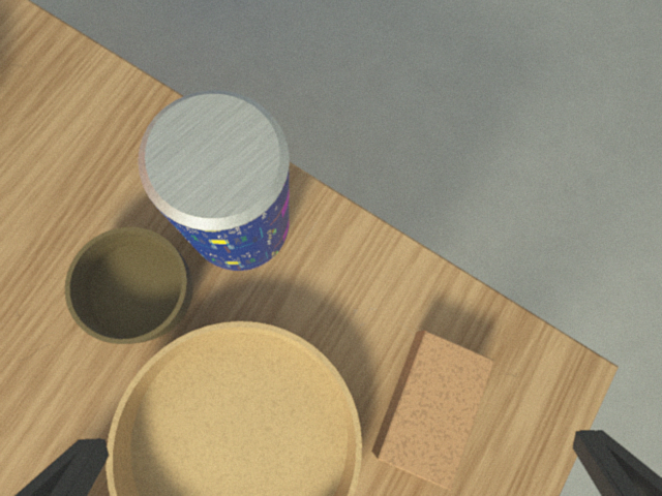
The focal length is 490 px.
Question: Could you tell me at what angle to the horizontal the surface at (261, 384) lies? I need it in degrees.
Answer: 0°

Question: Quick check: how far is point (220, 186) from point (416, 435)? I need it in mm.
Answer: 188 mm

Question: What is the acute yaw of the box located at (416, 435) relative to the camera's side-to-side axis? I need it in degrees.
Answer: 67°

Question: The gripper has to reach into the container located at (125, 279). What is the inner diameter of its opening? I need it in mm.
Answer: 64 mm

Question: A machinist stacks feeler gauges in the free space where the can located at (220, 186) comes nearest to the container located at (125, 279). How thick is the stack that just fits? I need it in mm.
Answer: 9 mm

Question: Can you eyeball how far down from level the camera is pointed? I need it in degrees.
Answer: 77°

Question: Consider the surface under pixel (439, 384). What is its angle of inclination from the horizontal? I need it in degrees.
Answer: 0°

